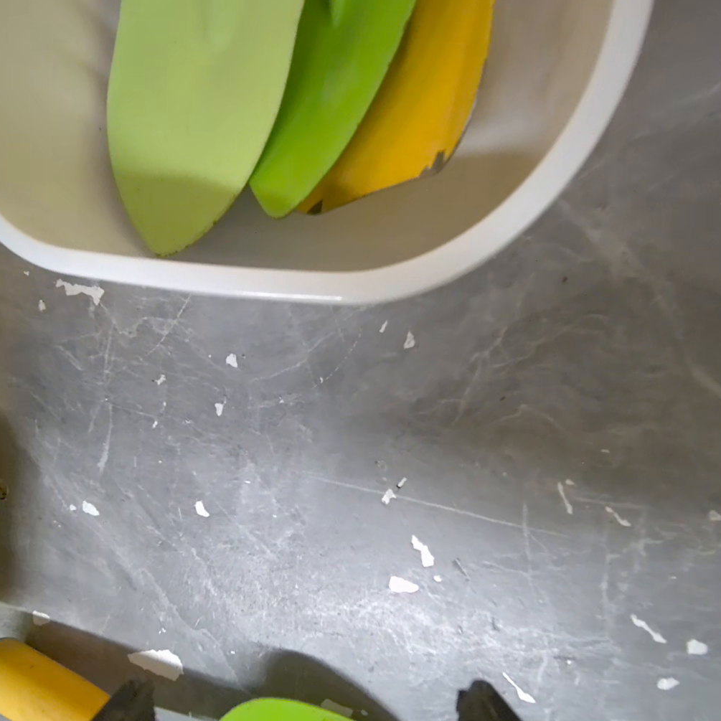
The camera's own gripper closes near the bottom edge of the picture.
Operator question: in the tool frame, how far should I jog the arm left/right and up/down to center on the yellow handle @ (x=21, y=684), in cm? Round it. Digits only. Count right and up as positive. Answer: -11, -8
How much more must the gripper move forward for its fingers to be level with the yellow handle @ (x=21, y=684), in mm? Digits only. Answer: 67
